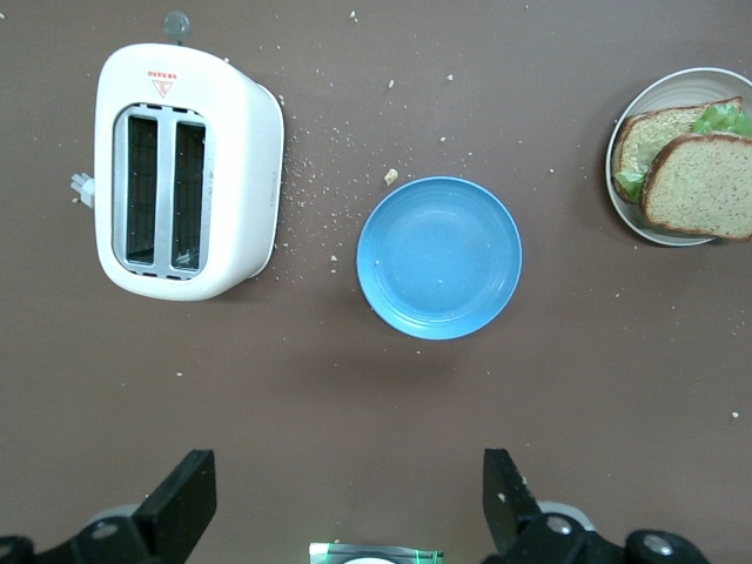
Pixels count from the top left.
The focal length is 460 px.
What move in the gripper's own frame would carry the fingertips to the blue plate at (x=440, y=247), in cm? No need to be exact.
Right by 8 cm, up by 8 cm, forward by 41 cm
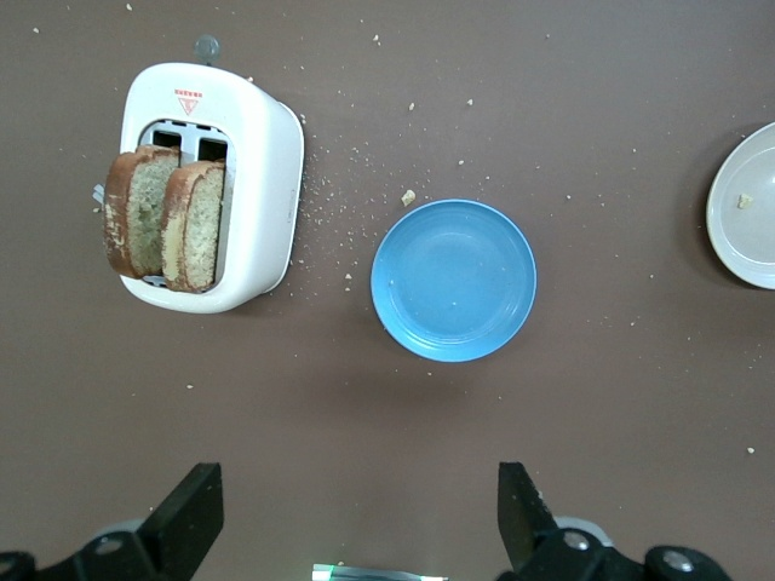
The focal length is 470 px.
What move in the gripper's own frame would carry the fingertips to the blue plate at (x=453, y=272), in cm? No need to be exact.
Right by 9 cm, up by 5 cm, forward by 42 cm
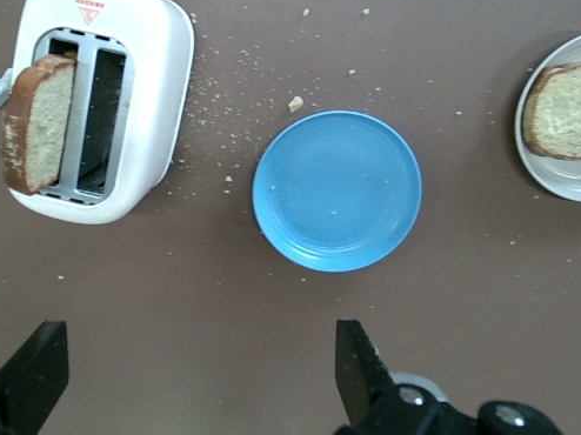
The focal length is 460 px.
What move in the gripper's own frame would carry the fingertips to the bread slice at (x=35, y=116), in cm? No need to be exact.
Left by 13 cm, up by 8 cm, forward by 18 cm
